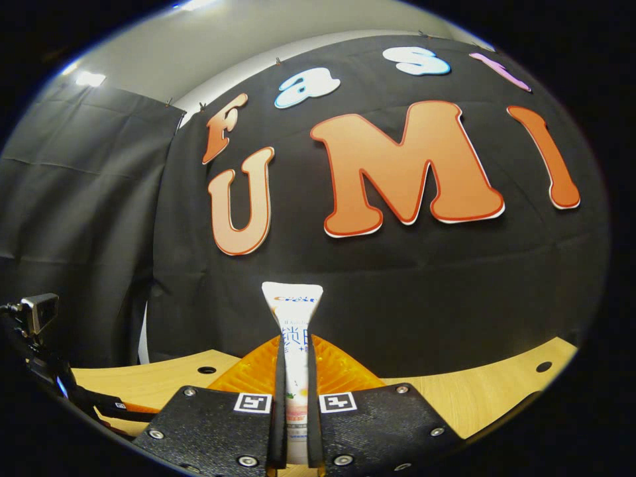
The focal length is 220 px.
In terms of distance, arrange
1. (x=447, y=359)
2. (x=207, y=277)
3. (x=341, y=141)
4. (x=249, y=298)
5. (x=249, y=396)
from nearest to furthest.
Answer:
(x=249, y=396) → (x=447, y=359) → (x=341, y=141) → (x=249, y=298) → (x=207, y=277)

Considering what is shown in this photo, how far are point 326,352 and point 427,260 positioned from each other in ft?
0.94

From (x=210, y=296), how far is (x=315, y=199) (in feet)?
1.52

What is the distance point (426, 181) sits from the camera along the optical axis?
32.9 centimetres

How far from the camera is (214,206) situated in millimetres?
609

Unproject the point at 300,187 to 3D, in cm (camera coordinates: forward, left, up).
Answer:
(45.2, 3.7, 12.8)

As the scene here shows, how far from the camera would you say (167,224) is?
64.7 centimetres

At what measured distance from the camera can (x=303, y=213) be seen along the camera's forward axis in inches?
17.50

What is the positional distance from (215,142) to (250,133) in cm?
20.5

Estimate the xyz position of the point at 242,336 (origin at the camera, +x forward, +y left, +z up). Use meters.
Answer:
(0.500, 0.200, -0.306)

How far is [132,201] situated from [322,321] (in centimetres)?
82.9

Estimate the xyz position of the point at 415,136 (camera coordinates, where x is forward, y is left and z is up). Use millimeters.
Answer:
(336, -195, 222)

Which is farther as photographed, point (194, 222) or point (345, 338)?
point (194, 222)

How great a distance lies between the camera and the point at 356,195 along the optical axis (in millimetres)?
390

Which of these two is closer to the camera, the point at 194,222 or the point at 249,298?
the point at 249,298

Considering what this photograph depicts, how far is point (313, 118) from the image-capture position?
1.512ft

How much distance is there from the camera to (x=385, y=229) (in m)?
0.36

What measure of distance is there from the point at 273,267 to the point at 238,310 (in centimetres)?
18.8

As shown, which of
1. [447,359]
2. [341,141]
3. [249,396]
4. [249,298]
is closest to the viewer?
[249,396]

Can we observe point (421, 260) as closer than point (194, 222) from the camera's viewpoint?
Yes

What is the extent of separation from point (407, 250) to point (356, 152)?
0.24m

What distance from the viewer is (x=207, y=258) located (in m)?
0.60

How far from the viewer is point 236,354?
507 mm
